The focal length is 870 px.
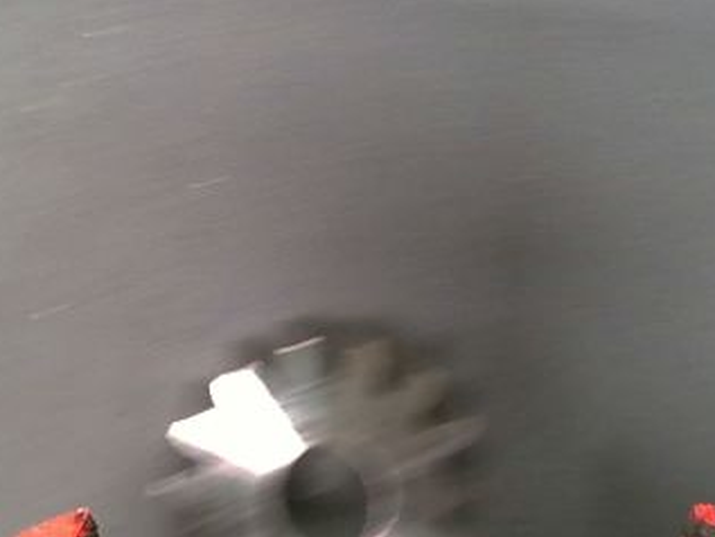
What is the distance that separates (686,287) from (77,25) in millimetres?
104

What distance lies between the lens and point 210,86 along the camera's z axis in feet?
0.432

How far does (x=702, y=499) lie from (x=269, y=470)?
0.078 m

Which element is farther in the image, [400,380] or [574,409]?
[574,409]

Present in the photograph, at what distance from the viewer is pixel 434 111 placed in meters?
0.136

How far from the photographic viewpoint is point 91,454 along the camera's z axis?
0.133 m

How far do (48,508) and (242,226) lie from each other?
0.054m

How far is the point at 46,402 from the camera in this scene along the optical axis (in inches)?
5.17

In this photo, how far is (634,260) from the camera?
0.463 feet

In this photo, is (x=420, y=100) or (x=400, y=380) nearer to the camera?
(x=400, y=380)

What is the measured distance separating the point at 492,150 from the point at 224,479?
66 mm

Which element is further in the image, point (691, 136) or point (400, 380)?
point (691, 136)

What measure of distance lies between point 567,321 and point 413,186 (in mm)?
33

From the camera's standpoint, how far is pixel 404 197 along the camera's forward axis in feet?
0.446

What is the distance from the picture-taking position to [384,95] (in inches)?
5.32

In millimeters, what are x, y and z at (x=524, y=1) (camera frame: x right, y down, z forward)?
(26, -41, 137)

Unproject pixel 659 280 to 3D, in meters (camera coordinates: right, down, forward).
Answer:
(0.049, 0.002, 0.142)

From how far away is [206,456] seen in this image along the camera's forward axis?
0.113 m

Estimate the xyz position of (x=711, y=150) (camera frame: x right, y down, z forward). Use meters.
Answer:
(0.057, -0.019, 0.142)

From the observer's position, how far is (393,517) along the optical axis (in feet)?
0.371
